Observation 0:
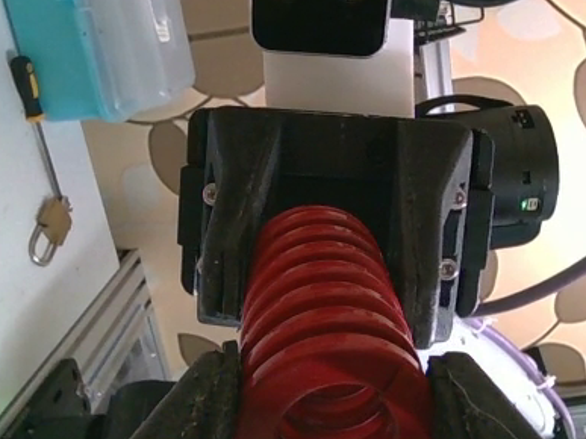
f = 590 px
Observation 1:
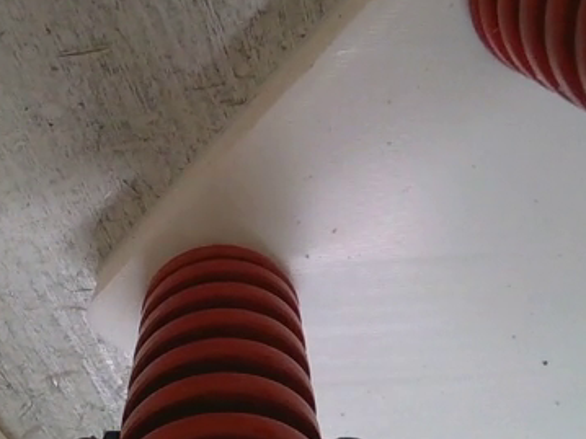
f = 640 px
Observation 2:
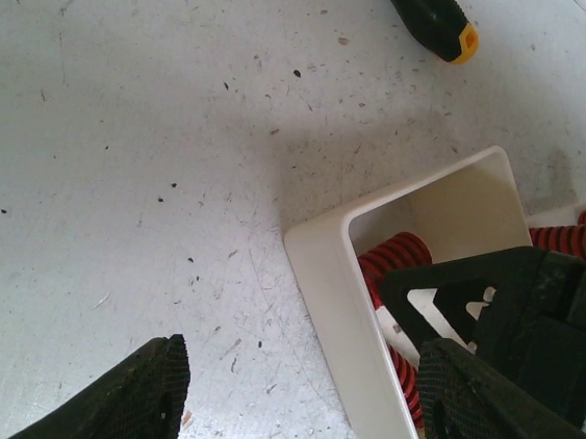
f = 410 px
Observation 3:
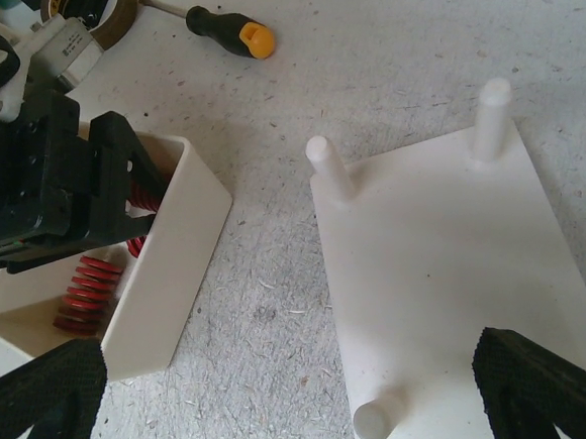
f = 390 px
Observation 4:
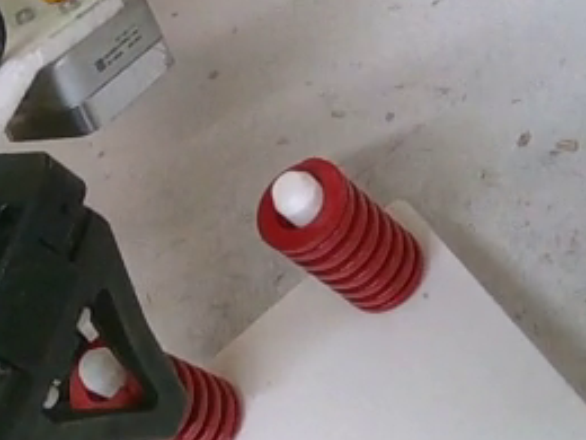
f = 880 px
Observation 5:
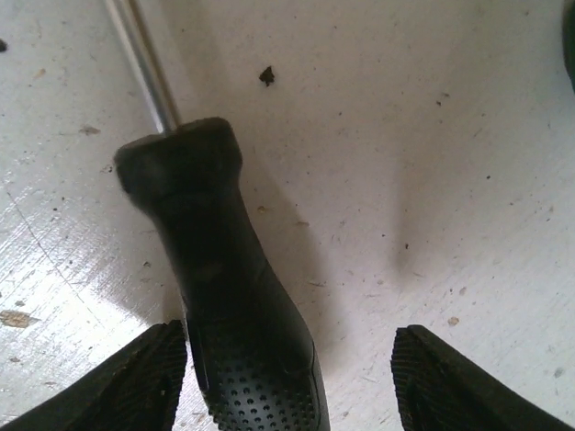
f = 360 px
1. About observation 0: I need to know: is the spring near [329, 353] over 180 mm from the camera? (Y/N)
N
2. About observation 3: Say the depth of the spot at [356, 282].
The spot at [356, 282] appears at a camera distance of 219 mm.
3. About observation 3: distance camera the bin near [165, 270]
The depth of the bin near [165, 270] is 220 mm.
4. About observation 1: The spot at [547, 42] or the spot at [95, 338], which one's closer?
Looking at the spot at [95, 338] and the spot at [547, 42], what sits nearer the lens is the spot at [547, 42].
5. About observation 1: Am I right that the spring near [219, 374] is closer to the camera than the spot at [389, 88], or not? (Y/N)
Y
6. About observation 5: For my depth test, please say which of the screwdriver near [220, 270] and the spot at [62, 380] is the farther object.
Of the screwdriver near [220, 270] and the spot at [62, 380], the one with the larger depth is the spot at [62, 380].
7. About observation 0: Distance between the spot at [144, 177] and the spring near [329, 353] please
As the crow flies, the spot at [144, 177] to the spring near [329, 353] is 702 mm.
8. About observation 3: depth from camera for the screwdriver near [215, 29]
The distance from the camera to the screwdriver near [215, 29] is 319 mm.
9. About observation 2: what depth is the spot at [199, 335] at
The distance between the lens and the spot at [199, 335] is 198 mm.
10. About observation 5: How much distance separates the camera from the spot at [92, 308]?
The distance between the lens and the spot at [92, 308] is 93 mm.
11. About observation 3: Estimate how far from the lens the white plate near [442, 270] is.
The distance from the camera to the white plate near [442, 270] is 207 mm.
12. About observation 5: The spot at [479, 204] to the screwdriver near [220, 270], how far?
From the spot at [479, 204] to the screwdriver near [220, 270] it is 84 mm.
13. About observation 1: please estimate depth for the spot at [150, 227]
From the lens, the spot at [150, 227] is about 121 mm away.
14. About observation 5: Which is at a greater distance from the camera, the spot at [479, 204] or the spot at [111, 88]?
Comparing the spot at [111, 88] and the spot at [479, 204], the more distant object is the spot at [479, 204].
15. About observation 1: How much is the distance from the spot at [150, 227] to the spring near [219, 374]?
Going straight from the spot at [150, 227] to the spring near [219, 374] covers 44 mm.
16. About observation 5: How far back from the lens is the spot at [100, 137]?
The spot at [100, 137] lies at roughly 79 mm from the camera.
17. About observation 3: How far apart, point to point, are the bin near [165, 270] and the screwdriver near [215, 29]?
Straight-line distance, the bin near [165, 270] to the screwdriver near [215, 29]: 211 mm.
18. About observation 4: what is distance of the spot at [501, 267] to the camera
The camera depth at the spot at [501, 267] is 293 mm.
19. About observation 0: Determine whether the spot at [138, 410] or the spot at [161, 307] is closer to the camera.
Of the spot at [138, 410] and the spot at [161, 307], the camera is closer to the spot at [138, 410].
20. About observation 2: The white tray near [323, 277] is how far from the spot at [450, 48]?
The distance separating the spot at [450, 48] and the white tray near [323, 277] is roughly 180 mm.
